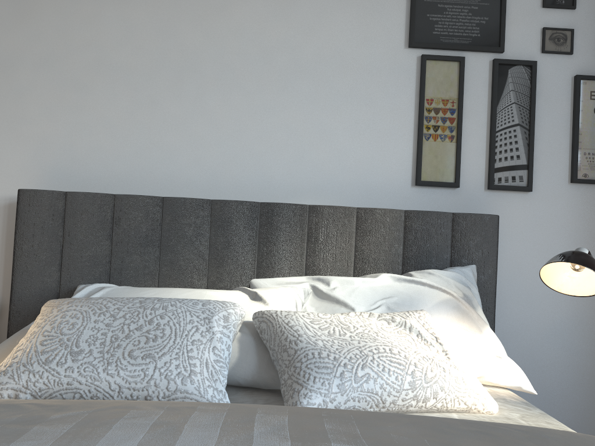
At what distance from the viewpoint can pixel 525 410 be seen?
4.07 ft

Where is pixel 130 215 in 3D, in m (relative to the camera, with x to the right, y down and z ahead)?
(-0.58, -0.06, 1.78)

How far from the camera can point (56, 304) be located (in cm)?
124

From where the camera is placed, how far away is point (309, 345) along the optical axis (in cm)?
116

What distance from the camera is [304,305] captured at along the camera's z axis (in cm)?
168

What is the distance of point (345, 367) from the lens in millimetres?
1102

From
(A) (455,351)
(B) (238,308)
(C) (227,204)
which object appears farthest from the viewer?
(C) (227,204)

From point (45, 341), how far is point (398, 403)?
77 centimetres

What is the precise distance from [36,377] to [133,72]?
4.25 feet

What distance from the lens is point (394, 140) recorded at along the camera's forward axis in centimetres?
197

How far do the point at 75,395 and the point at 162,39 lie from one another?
1.42 meters

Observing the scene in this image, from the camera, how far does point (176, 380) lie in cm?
105

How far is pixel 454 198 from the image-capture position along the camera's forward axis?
1965 mm

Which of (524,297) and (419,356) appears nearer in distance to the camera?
(419,356)

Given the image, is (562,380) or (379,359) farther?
(562,380)

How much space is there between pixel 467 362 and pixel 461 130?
3.03ft

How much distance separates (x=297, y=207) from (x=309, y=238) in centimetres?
12

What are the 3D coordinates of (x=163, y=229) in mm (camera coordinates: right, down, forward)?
(-463, -12, 1783)

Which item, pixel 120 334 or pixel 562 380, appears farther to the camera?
pixel 562 380

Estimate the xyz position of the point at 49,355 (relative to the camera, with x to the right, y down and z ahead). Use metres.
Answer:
(-0.51, 0.26, 1.07)

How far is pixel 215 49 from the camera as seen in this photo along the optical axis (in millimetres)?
1971

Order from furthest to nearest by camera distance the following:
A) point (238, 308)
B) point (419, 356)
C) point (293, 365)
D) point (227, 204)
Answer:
point (227, 204), point (238, 308), point (419, 356), point (293, 365)

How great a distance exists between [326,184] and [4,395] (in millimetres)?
1266
